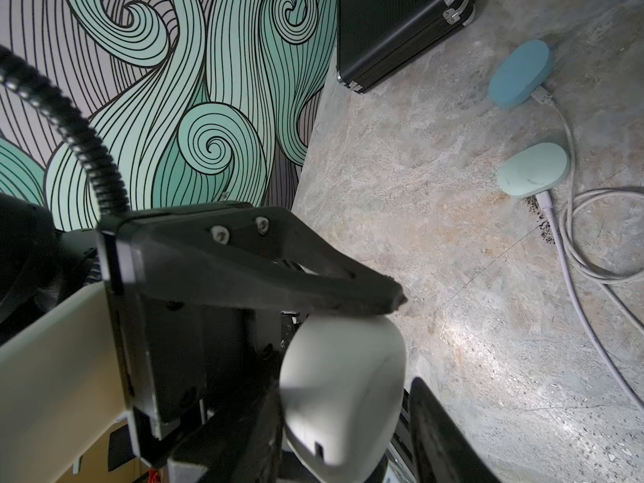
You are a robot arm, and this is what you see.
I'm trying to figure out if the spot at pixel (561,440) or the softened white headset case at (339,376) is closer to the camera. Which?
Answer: softened white headset case at (339,376)
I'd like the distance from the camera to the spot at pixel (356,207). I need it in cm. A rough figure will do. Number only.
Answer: 49
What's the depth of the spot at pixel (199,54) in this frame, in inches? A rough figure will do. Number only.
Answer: 20
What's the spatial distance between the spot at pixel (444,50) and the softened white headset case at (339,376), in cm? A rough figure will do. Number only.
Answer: 43
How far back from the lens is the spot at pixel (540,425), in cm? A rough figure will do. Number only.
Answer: 26
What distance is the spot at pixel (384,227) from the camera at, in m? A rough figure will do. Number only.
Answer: 0.43
